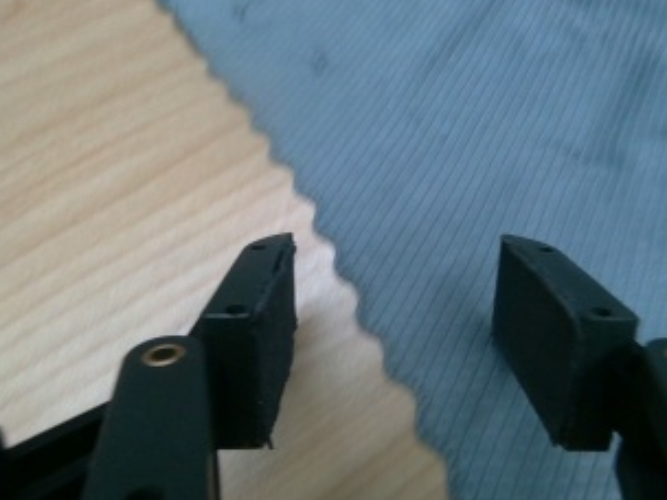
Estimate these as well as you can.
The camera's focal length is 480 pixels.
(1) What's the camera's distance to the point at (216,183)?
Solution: 0.134m.
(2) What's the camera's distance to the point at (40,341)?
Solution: 0.116m.
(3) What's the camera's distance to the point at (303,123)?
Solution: 0.142m.
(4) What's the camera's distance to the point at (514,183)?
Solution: 0.128m.
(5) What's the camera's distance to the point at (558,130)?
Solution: 0.135m.
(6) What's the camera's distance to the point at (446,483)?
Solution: 0.095m.
